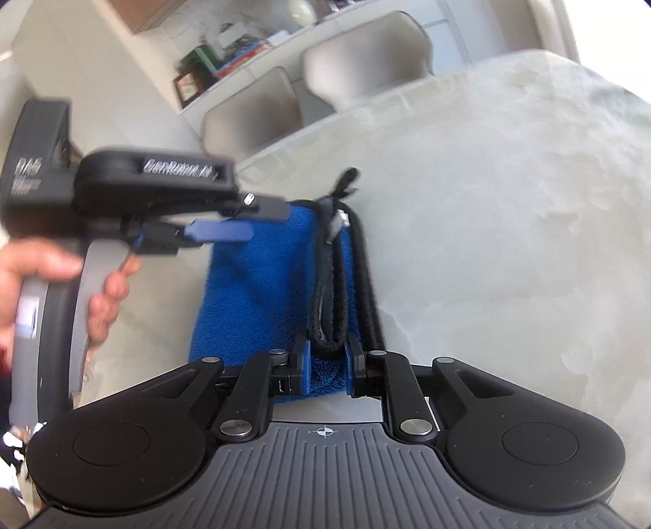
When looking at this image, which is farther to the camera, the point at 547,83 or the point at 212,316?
the point at 547,83

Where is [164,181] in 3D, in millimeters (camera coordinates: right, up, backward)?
(-64, 35, -104)

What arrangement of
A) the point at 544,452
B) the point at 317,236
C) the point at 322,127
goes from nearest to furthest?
1. the point at 544,452
2. the point at 317,236
3. the point at 322,127

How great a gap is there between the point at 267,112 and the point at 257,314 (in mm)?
1011

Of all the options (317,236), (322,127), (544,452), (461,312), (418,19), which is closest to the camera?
(544,452)

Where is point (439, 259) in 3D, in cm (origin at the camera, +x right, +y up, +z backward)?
(6.6, 0.7, -17.4)

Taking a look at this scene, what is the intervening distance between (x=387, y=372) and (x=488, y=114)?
0.973ft

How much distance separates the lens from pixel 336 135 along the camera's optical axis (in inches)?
15.89

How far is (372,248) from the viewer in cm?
21.1

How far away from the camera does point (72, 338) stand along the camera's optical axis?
10.7cm

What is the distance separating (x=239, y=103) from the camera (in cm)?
98.5

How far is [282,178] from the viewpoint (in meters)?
0.39

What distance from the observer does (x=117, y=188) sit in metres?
0.09

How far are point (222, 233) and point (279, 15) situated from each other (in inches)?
57.39

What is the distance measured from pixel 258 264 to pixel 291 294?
5.4cm

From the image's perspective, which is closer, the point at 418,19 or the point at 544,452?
the point at 544,452

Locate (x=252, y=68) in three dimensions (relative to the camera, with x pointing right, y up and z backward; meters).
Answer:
(-0.307, 0.826, -1.022)

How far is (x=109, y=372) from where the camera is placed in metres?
0.30

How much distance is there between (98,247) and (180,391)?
0.309 feet

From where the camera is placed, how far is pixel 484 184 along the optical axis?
19.3 cm

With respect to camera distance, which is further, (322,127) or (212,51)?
(212,51)

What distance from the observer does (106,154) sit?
8.6 centimetres

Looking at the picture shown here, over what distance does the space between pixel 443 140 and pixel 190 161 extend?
0.773 feet
